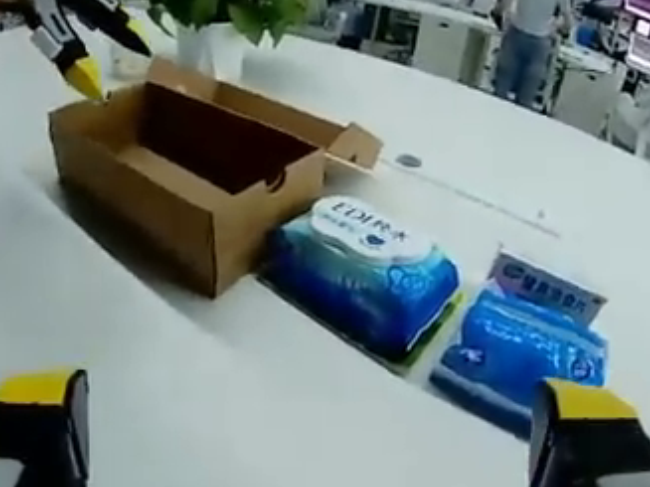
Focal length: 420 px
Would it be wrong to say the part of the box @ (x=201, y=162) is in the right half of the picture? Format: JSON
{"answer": "yes"}
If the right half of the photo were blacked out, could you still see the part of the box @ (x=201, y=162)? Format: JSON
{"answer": "yes"}
